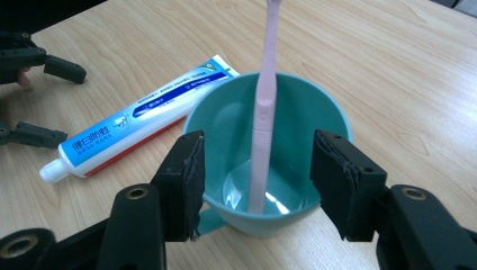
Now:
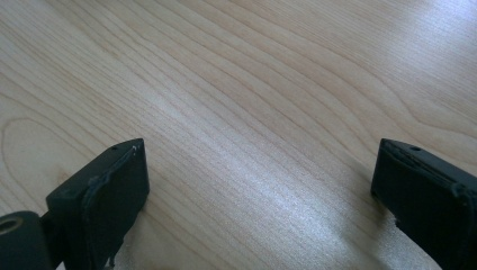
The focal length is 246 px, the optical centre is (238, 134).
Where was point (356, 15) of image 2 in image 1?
out of view
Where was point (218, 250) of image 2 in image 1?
out of view
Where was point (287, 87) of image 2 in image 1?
out of view
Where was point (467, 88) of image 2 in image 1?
out of view
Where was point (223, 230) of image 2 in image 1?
out of view
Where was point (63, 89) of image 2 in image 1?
out of view
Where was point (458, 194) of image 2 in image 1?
on the gripper
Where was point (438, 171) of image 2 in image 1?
on the gripper
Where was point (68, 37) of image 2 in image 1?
out of view
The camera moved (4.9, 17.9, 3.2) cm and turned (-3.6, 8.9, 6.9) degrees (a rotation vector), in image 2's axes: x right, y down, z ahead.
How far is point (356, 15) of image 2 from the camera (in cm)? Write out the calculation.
In image 1: out of view, so can't triangulate
Estimated depth ≈ 14.7 cm
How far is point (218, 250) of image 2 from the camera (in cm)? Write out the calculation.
In image 1: out of view, so can't triangulate
Estimated depth ≈ 8.9 cm
